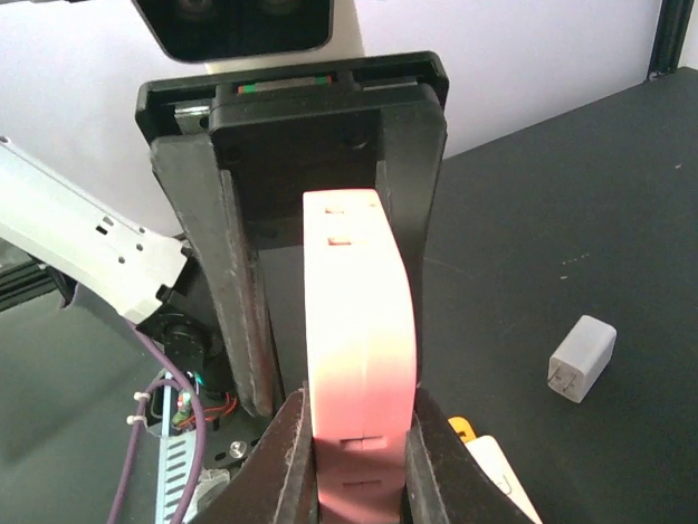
Verify: the spot at pixel column 311, row 268 has smaller depth from the camera than the spot at pixel column 107, row 477. Write 1 for yes and 0 for no.
1
Verify: the spot at pixel column 688, row 229 has smaller depth from the camera than the spot at pixel column 409, row 456. Write 1 for yes and 0 for no.
0
Verify: the spot at pixel column 137, row 65 has smaller depth from the camera than the spot at pixel column 241, row 361. Write 1 for yes and 0 for no.
0
How much distance separates the camera from the spot at pixel column 570, row 428?
13.6in
